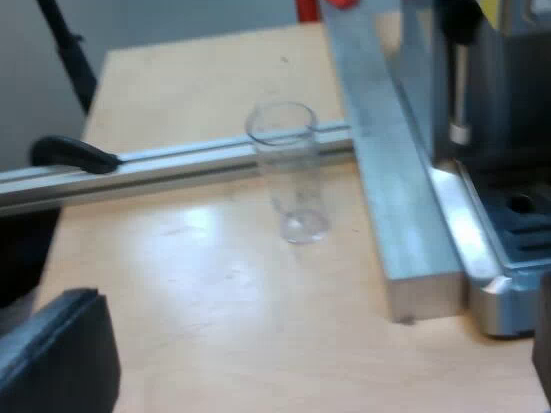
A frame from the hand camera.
Does the black clamp handle seen at (74, 153) have a width larger than 60 millimetres?
no
If you measured from the camera, would the thick metal bar seen at (389, 182) or the low metal rail seen at (164, 168) be closer?
the thick metal bar
The black clamp handle seen at (74, 153), length end to end? [millimetres]
approximately 88 millimetres
Out of the espresso machine seen at (524, 53) and the black clamp handle seen at (74, 153), which one is the farther away?
the black clamp handle
